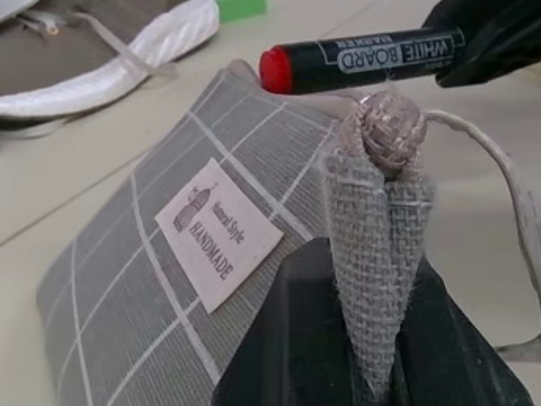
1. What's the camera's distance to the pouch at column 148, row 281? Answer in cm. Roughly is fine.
17cm
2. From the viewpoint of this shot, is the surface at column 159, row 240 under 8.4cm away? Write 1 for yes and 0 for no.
0
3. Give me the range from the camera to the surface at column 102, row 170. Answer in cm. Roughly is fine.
36cm
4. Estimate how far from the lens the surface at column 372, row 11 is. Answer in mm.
604mm
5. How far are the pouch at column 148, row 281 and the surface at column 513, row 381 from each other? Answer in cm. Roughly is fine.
12cm
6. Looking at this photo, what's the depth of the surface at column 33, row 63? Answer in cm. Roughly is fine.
43cm
